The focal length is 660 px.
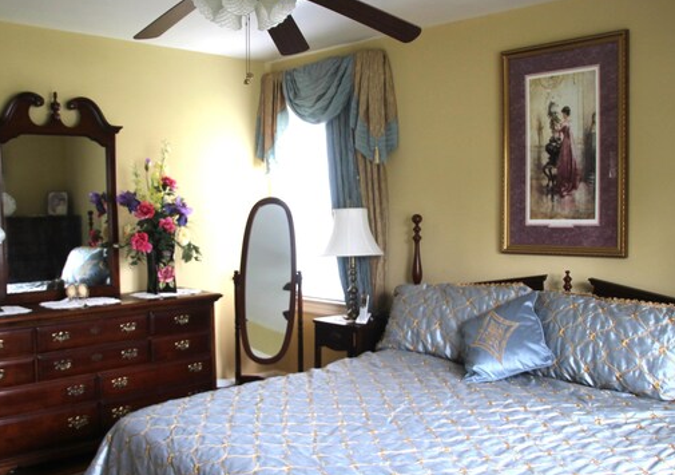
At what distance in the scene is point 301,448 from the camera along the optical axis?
2.21m

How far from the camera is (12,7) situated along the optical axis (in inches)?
140

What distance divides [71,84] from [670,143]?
11.3 feet

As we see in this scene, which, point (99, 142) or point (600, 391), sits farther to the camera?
point (99, 142)

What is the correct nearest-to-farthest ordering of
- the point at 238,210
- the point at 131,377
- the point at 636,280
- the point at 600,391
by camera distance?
the point at 600,391, the point at 636,280, the point at 131,377, the point at 238,210

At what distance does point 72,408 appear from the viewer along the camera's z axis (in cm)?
364

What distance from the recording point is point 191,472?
7.10ft

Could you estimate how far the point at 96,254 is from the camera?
13.7 feet

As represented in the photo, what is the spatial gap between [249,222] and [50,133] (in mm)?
1495

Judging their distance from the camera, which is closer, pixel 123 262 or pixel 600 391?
pixel 600 391

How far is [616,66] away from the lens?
3.26m

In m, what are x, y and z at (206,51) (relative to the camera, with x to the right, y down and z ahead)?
(-0.94, -1.33, 4.69)

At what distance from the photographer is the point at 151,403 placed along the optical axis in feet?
13.1

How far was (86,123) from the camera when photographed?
4.13 m

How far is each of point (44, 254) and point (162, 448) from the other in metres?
2.07

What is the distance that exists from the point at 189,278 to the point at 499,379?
99.9 inches

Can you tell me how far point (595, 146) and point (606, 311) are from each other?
0.91m

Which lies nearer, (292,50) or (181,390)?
(292,50)

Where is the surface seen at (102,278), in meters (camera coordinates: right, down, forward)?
(-1.50, 0.26, 4.18)

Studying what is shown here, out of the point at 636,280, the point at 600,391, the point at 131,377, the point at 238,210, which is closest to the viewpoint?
the point at 600,391

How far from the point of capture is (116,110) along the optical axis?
4323 millimetres

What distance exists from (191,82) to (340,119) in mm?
1122

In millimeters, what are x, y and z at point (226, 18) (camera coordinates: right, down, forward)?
(-379, -749, 2246)
